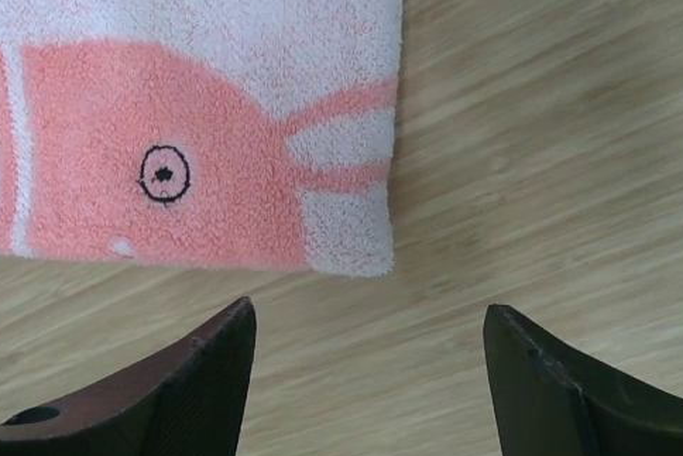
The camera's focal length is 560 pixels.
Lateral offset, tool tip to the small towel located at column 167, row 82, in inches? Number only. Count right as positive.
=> -3
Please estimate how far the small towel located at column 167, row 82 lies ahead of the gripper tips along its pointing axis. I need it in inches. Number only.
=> 3
